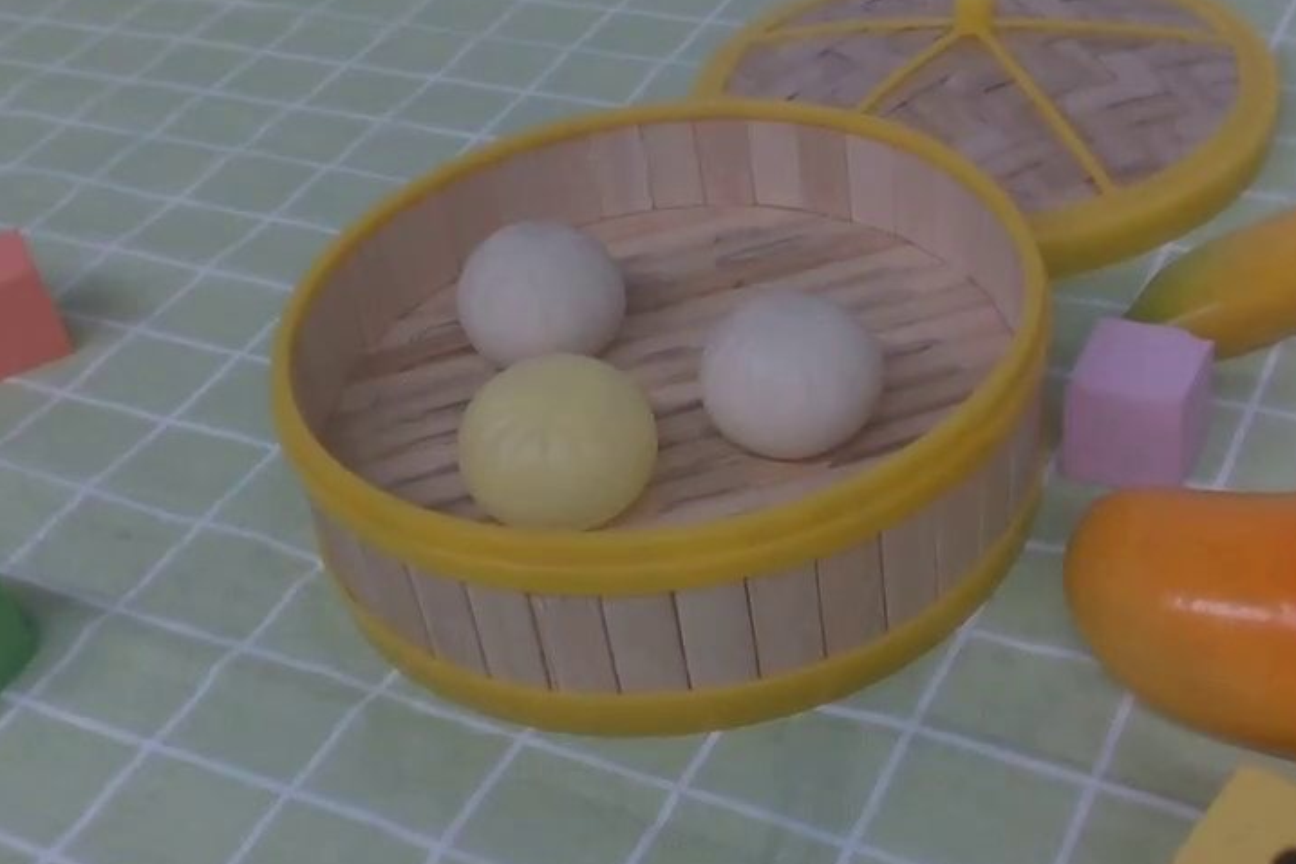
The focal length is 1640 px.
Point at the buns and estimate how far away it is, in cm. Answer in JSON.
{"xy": [539, 290], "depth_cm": 49.0}
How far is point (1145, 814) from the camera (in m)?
0.394
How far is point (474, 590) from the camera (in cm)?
40.8
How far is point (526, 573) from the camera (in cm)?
39.7
